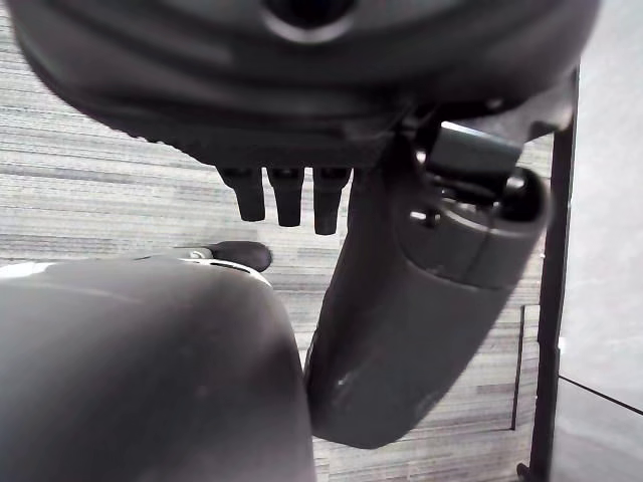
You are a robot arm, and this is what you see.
Q: How far away from the viewer does the spot at 388,383 sit? A rough figure will do. Reply in plain English.
A: The spot at 388,383 appears at a camera distance of 7 cm.
Q: How far away from the viewer does the spot at 19,310 sit? A rough figure will do. Reply in plain English.
A: The spot at 19,310 appears at a camera distance of 9 cm.
Q: How far away from the viewer does the spot at 137,458 sit? A rough figure will do. Reply in plain English.
A: The spot at 137,458 appears at a camera distance of 7 cm.
Q: How far away from the viewer does the spot at 97,303 sit? A rough figure will do. Reply in plain English.
A: The spot at 97,303 appears at a camera distance of 9 cm.
Q: How far away from the viewer does the spot at 317,405 sit? A rough figure will do. Reply in plain English.
A: The spot at 317,405 appears at a camera distance of 9 cm.
Q: How far away from the viewer does the spot at 210,447 sit? A rough figure will do. Reply in plain English.
A: The spot at 210,447 appears at a camera distance of 7 cm.
